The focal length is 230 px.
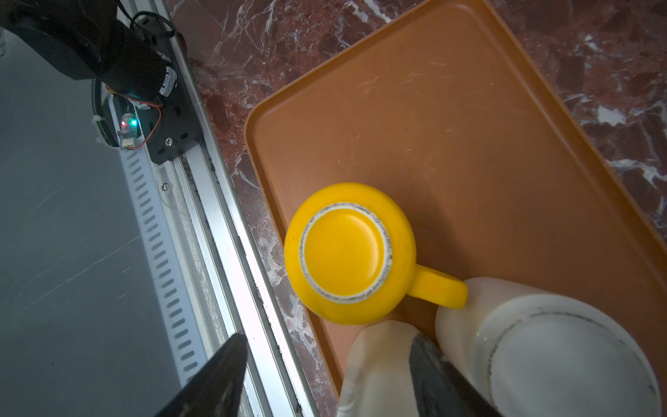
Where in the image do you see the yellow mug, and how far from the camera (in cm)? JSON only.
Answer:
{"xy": [346, 249], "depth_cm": 13.0}

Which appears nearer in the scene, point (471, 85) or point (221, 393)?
point (221, 393)

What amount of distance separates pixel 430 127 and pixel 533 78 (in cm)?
9.1

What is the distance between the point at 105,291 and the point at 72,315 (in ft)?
0.19

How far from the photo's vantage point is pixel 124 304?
0.28 meters

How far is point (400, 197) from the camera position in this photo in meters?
0.22

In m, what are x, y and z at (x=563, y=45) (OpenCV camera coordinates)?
(0.218, -0.140, 0.213)

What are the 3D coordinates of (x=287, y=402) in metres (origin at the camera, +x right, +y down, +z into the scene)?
(-0.035, 0.173, 0.225)

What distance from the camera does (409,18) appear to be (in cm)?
23.9

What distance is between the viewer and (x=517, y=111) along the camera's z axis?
0.21m

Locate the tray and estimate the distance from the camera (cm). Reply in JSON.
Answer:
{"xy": [469, 126], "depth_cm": 21.9}

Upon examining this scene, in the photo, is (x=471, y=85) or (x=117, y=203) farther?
(x=117, y=203)

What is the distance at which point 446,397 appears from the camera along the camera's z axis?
0.07m

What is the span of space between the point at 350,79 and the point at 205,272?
0.25 meters

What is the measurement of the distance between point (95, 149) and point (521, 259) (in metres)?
0.51

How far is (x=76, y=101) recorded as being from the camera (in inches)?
13.58

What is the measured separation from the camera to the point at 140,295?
0.28 m

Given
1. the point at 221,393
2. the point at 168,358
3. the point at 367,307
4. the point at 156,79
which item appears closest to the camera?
the point at 221,393

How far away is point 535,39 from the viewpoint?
219 millimetres

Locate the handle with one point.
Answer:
[375, 361]
